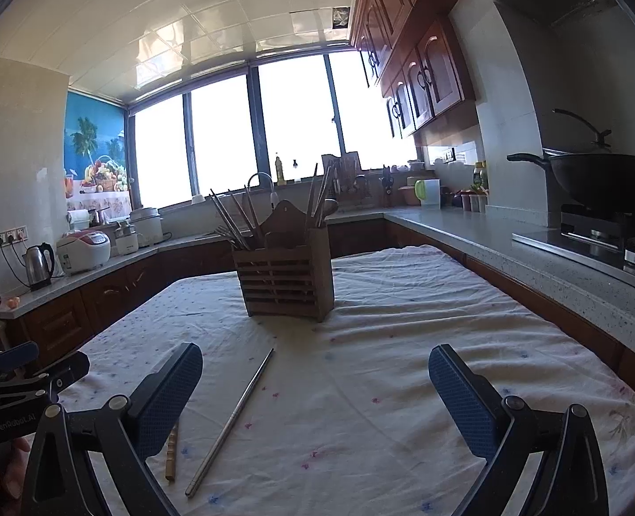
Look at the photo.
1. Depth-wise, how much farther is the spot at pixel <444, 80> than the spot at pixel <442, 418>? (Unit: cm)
72.1 cm
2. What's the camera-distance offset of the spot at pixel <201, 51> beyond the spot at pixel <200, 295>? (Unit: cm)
97.7 cm
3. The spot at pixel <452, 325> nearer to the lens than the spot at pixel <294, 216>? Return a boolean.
True
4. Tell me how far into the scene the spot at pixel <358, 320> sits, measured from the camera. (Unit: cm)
38.3 cm
